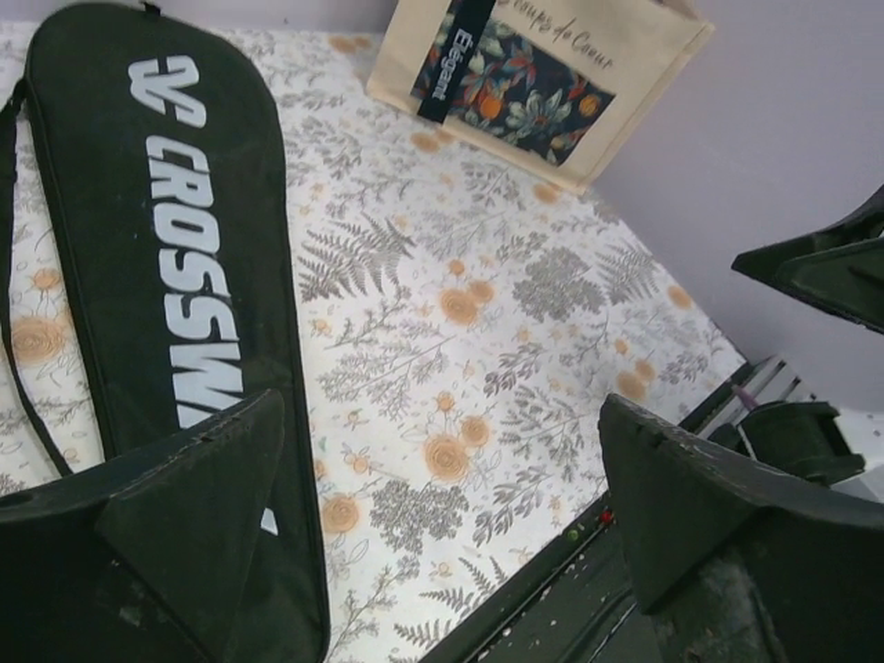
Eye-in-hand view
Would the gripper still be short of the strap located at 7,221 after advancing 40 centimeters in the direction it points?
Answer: No
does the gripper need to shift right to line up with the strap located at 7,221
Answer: No
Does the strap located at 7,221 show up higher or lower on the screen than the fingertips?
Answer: Higher
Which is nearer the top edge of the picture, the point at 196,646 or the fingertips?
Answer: The fingertips
